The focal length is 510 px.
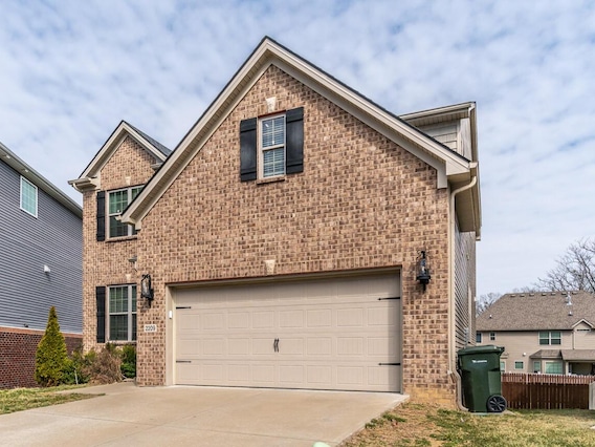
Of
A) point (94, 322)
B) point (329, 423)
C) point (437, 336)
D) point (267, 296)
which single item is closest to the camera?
point (329, 423)

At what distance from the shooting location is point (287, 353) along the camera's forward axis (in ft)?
34.3

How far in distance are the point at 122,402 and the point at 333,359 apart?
403 centimetres

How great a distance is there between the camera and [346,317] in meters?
10.0

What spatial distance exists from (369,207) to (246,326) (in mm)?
3697

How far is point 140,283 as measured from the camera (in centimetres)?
1174

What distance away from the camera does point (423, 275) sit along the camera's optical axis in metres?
9.07

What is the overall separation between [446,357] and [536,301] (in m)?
38.5

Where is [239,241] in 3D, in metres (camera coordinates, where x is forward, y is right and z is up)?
(11.01, -1.27, -0.40)

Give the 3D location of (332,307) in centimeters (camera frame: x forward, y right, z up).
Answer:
(1018, 70, -169)

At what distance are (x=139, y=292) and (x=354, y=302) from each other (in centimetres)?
509

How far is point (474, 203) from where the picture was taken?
38.1 feet

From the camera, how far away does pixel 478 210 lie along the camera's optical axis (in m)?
13.2

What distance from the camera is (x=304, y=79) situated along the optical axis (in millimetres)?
10923

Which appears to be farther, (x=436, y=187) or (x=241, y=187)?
(x=241, y=187)

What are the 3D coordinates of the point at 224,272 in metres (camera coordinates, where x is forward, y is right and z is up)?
(11.04, -1.59, -1.06)

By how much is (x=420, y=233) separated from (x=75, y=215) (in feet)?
62.5

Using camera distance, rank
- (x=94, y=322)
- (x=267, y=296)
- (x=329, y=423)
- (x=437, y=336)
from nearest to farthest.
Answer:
(x=329, y=423) < (x=437, y=336) < (x=267, y=296) < (x=94, y=322)

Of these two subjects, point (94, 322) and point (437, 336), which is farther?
point (94, 322)

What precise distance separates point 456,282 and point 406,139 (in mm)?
3388

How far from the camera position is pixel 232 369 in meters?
10.9

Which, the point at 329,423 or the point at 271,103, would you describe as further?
the point at 271,103

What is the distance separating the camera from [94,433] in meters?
6.67
